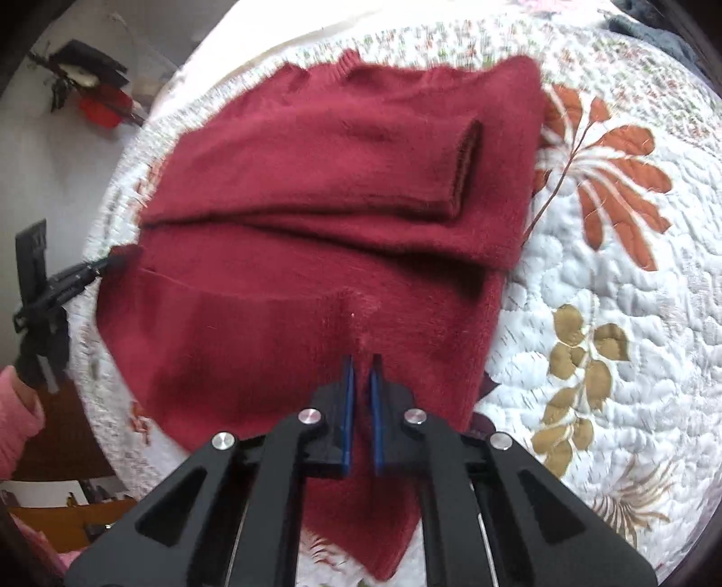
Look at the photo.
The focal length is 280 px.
How long would a straight line from the spot at 383,499 to the spot at 486,193 be? Answer in inches. Reply in plain English. Roughly 6.5 inches in a straight line.
Where along the depth axis is the spot at 187,253, counting from the camera? Answer in inches. Reply in plain English. 8.9 inches, roughly.
How much distance separates the camera from the spot at 416,137? Answer in inches. Reply in plain English. 6.2 inches, roughly.
